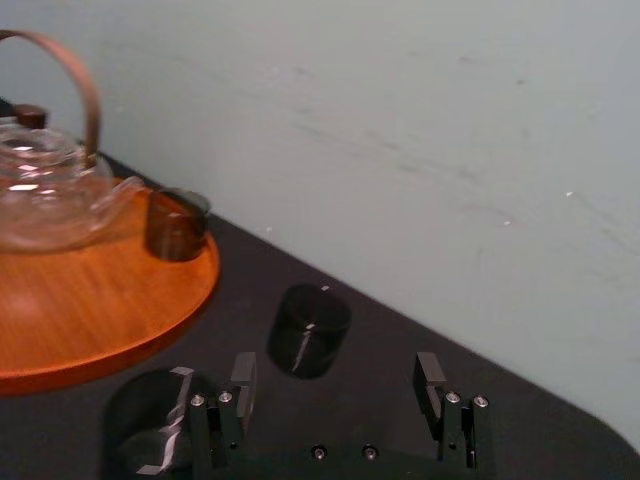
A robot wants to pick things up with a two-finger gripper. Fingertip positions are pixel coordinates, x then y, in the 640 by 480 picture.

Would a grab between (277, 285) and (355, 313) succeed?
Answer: No

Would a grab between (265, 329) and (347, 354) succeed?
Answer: Yes

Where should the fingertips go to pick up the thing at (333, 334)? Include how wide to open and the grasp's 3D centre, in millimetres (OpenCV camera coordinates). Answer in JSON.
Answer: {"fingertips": [[266, 311], [351, 346]], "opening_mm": 86, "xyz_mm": [-12, 77, 368]}

